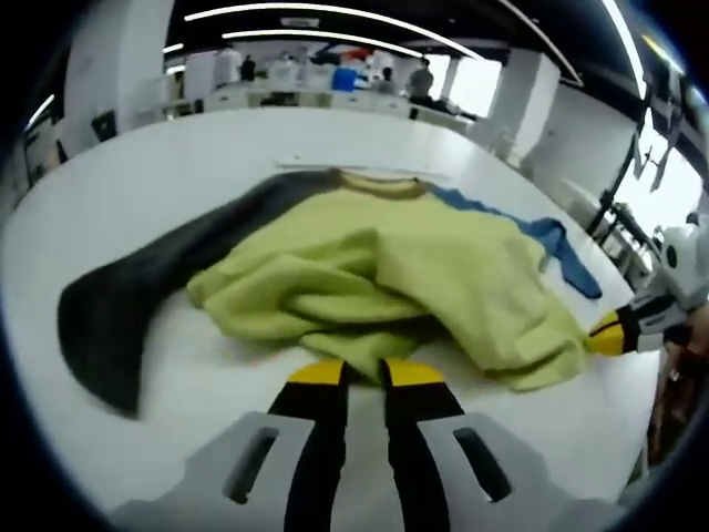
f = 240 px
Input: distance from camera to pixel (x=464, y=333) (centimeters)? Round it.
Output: 12 centimeters
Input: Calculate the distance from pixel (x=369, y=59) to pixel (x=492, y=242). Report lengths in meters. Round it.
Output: 6.47 meters
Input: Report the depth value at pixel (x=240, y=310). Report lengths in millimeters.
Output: 109 millimeters
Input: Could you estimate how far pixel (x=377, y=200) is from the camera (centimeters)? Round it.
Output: 25 centimeters
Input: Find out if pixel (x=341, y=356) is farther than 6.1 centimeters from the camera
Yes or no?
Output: yes
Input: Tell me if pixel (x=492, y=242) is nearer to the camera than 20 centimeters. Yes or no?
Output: yes
